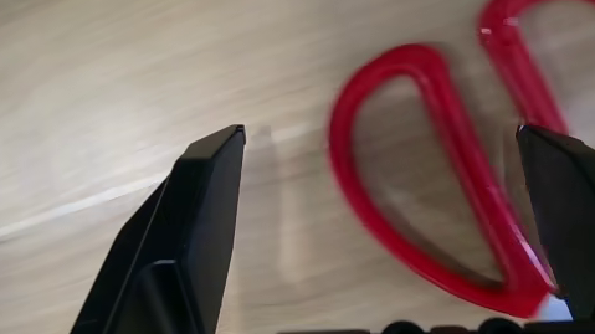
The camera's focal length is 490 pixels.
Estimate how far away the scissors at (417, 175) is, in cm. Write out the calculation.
True size ≈ 7.9 cm
Edges: (364, 66), (481, 306)
Size in pixels = sqrt((481 - 364)^2 + (306 - 66)^2) = 267 px
Distance from the camera = focal length * true size / size in pixels = 490 * 7.9 / 267 = 14.5 cm
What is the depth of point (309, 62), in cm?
15.3
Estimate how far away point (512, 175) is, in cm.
14.3
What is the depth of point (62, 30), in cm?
16.2
